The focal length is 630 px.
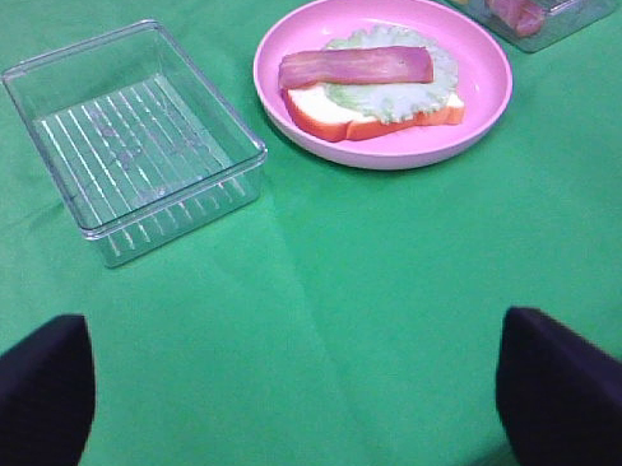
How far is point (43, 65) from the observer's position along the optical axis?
19.15 inches

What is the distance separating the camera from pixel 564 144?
0.506m

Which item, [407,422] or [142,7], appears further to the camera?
[142,7]

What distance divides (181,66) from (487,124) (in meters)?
0.245

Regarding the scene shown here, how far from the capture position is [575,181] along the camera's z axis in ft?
1.582

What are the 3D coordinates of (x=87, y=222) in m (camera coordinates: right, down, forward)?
(-0.160, -0.008, 0.448)

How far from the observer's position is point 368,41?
1.766ft

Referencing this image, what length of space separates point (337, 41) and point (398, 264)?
0.223 meters

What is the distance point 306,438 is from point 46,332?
0.910 ft

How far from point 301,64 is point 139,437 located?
0.312m

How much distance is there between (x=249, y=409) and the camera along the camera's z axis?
37.1 centimetres

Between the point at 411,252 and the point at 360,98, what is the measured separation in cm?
13.6

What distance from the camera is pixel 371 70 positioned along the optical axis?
1.660ft

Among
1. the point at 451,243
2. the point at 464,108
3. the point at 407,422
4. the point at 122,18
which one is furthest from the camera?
the point at 122,18

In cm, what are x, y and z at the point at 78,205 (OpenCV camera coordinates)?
(-17.1, -2.0, 45.9)

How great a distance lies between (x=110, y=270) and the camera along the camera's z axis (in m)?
0.426

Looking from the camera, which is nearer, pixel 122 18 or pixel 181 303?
pixel 181 303

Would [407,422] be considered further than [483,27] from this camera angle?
No

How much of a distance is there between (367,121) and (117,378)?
10.15 inches

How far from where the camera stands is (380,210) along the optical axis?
18.16 inches

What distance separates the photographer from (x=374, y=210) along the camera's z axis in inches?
18.16

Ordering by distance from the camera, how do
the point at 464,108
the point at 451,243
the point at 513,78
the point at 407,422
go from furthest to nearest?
the point at 513,78 > the point at 464,108 > the point at 451,243 > the point at 407,422

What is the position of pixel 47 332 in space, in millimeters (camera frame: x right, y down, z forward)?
(-44, 17, 106)
